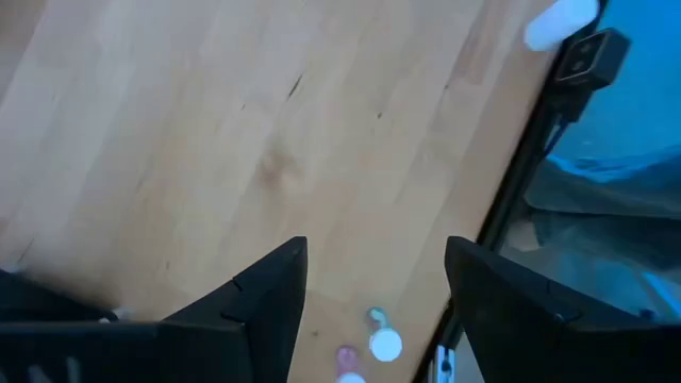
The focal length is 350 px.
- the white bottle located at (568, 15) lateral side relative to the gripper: Right
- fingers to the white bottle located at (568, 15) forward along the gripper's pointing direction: 242 millimeters
